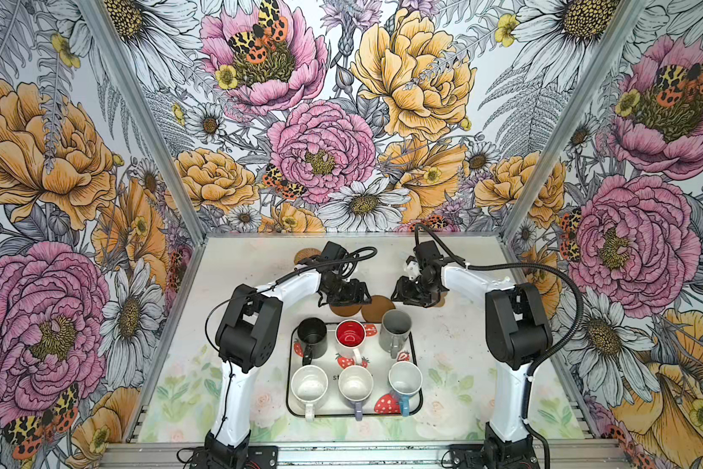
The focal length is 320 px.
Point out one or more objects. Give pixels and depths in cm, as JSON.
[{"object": "white strawberry print tray", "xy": [378, 361], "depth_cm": 92.9}, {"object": "black mug", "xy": [312, 333], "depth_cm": 93.3}, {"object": "grey mug", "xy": [393, 334], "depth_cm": 84.1}, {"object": "red interior white mug", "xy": [350, 334], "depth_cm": 94.9}]
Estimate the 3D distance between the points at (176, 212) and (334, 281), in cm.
65.6
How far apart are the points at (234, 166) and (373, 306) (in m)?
0.65
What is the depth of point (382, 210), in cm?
120.8
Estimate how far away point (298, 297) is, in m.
0.68
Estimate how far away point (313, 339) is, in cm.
94.6
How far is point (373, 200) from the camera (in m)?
1.17
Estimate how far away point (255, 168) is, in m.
1.07
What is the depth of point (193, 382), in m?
0.89
